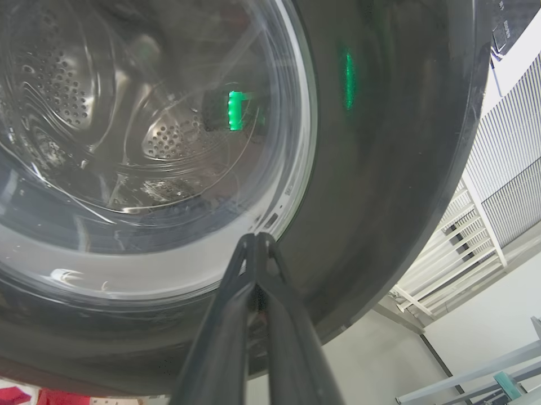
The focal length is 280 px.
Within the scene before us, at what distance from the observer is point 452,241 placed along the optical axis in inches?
68.87

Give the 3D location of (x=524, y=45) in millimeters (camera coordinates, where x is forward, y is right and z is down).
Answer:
(296, 284, -176)

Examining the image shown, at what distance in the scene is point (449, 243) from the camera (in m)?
1.757

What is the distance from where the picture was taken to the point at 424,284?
1918 mm

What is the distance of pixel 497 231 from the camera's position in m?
1.767

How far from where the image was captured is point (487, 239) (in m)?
1.766

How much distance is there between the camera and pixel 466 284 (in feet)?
6.335

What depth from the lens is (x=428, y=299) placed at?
1.970 metres

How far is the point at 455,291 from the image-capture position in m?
1.953

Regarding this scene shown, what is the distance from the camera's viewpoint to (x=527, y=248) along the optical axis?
71.68 inches
